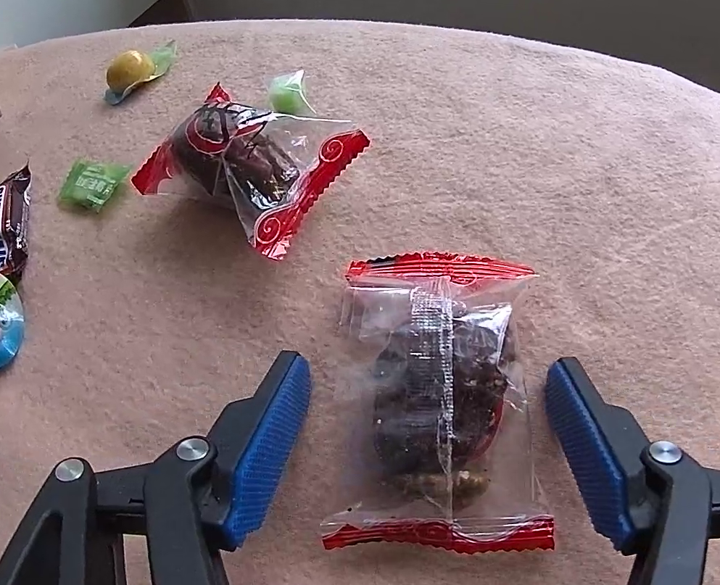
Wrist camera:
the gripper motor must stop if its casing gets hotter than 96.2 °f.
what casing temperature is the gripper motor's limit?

96.2 °f

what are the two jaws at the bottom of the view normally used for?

gripping and picking things up

Distance between the red-edged date packet at (438, 412) and the spot at pixel (466, 162) please

That's roughly 10.1 cm.

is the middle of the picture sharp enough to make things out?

yes, fairly sharp

For this image, determine the depth of the spot at pixel (607, 421).

I'd estimate 8.2 cm.

Camera-to-red-edged date packet at (438, 412) range?

9.3 cm from the camera.

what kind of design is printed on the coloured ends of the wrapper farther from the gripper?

there are swirly spiral shapes on it.

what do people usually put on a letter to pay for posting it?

a postage stamp

